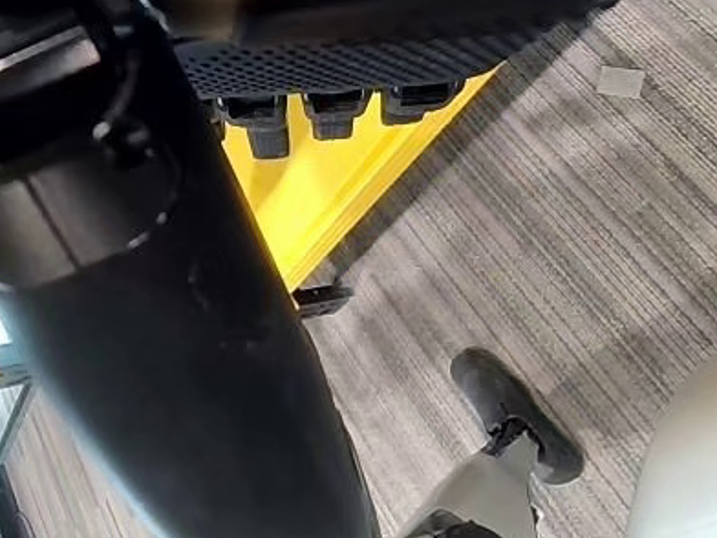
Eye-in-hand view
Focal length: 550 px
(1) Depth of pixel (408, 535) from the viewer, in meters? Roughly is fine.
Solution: approx. 0.42 meters
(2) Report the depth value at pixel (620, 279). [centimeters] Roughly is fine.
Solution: approx. 66 centimeters
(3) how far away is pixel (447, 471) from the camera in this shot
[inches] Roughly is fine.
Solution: approx. 31 inches
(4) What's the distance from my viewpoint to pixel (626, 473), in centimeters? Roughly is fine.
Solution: approx. 66 centimeters
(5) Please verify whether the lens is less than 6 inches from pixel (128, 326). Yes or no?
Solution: yes
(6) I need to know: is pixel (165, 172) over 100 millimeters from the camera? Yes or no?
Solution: no
